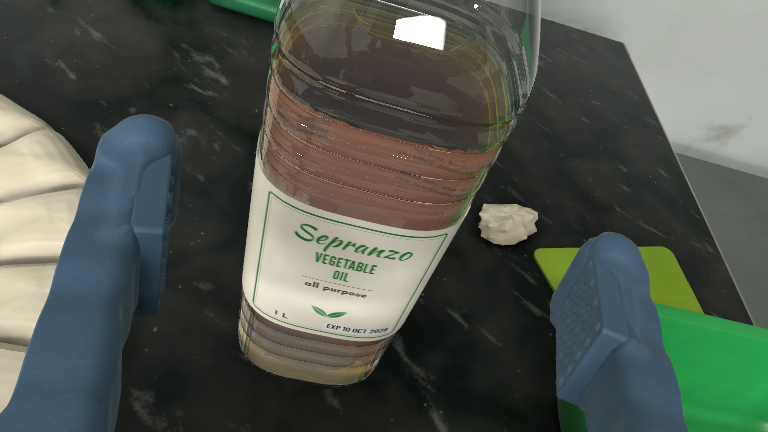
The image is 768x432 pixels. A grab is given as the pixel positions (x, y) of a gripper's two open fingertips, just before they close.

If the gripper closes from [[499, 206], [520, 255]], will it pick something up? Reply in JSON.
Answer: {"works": true}

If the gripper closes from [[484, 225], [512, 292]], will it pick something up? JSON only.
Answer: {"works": false, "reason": "finger_hits_object"}

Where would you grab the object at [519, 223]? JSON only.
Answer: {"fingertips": [[491, 197], [528, 264]]}

